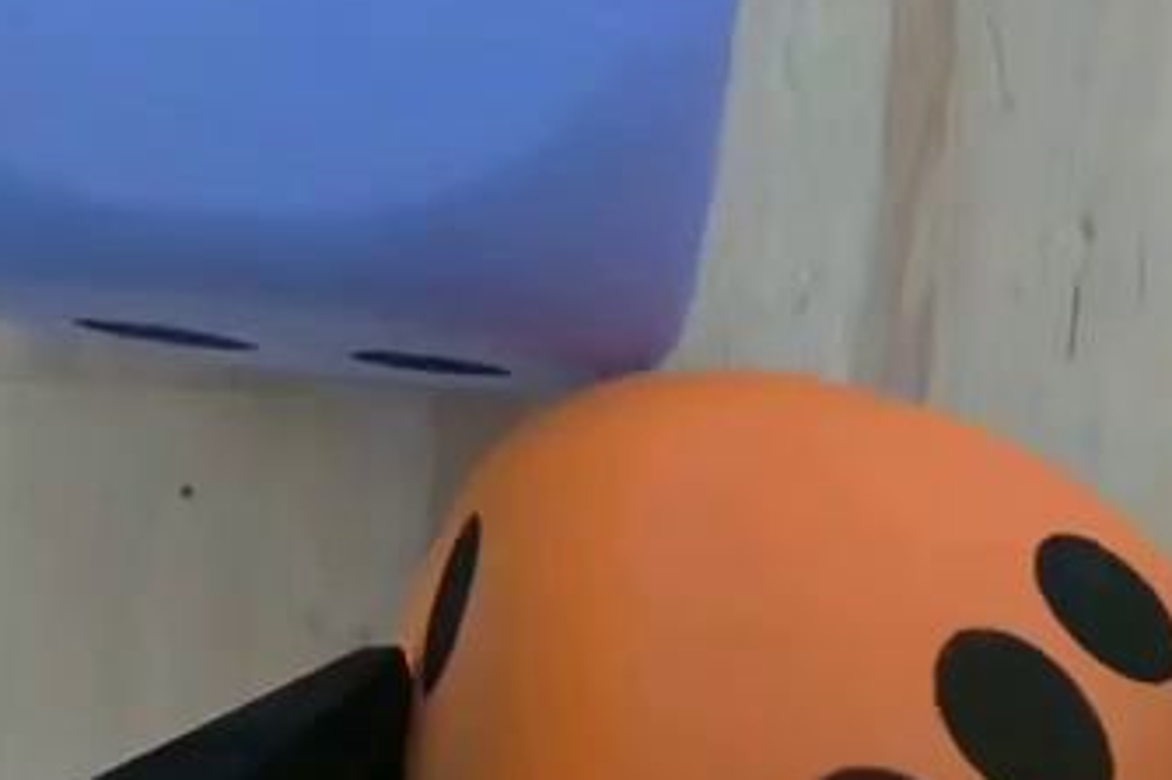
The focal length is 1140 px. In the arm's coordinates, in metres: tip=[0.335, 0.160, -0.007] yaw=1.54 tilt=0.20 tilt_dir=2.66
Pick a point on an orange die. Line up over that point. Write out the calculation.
Orange die: pixel (809, 739)
Where the gripper would land: (828, 692)
Offset right in the picture ≈ -0.006 m
Offset up in the picture ≈ 0.007 m, after correcting for the viewing angle (in raw pixels, the point is below the landing spot)
Picture right, in the arm's axes = (cos(yaw), sin(yaw)) = (cos(1.54), sin(1.54)) = (0.031, 1.000)
Picture up, in the arm's axes = (-sin(yaw), cos(yaw)) = (-1.000, 0.031)
Move = offset right × picture right + offset up × picture up = -0.006 × (0.031, 1.000) + 0.007 × (-1.000, 0.031) = (-0.007, -0.006) m
New position = tip + move = (0.335, 0.160) + (-0.007, -0.006) = (0.328, 0.154) m
Length of the move = √((-0.007)² + (-0.006)²) = 0.009 m
Lined up before the move (within 0.02 m)? 0.009 < 0.02, so yes
